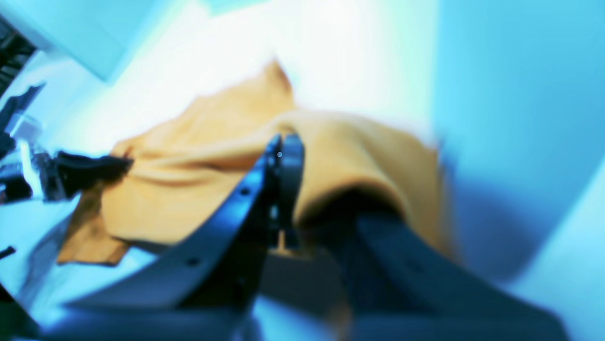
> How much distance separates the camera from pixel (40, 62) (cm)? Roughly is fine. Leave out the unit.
91
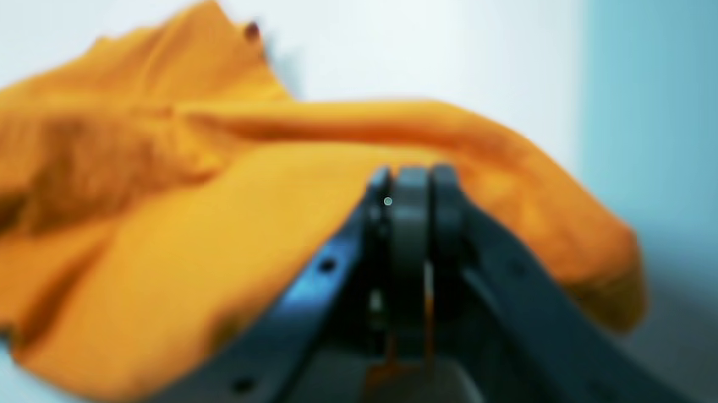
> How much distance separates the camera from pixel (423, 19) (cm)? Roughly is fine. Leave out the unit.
29
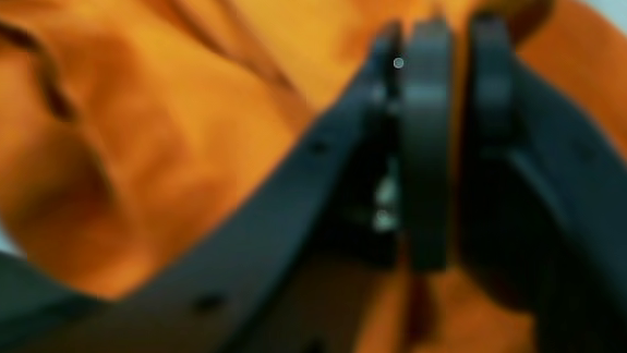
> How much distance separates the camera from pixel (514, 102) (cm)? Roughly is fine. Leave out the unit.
9
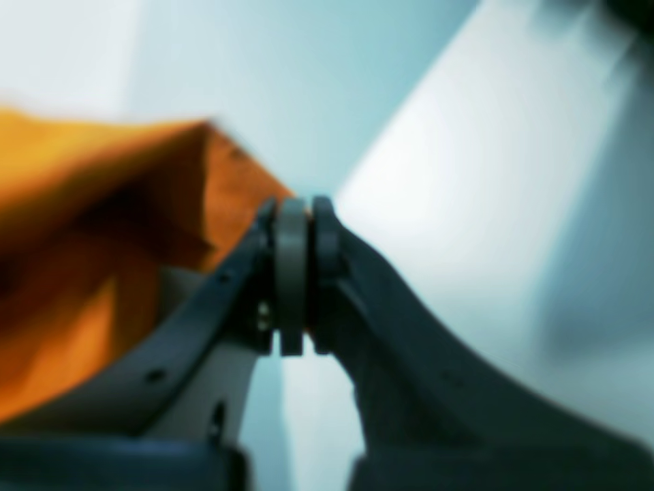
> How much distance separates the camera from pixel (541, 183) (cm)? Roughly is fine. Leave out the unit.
20
